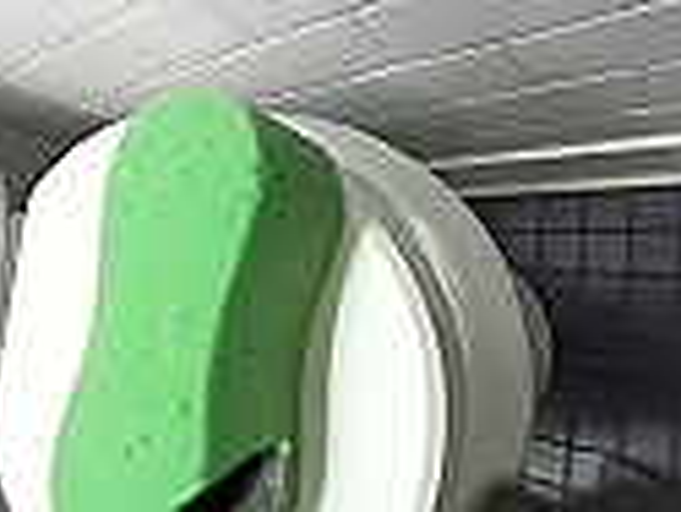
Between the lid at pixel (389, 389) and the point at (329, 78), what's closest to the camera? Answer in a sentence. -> The lid at pixel (389, 389) is closer to the camera.
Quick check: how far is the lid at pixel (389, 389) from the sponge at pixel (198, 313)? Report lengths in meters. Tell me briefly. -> Close to 0.089 m.
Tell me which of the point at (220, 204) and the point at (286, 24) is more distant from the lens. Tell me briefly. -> The point at (286, 24).
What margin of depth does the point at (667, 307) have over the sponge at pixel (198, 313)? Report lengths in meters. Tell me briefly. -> About 0.318 m.
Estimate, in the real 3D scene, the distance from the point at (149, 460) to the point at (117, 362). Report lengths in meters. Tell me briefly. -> Estimated: 0.050 m.
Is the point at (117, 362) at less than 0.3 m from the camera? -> Yes
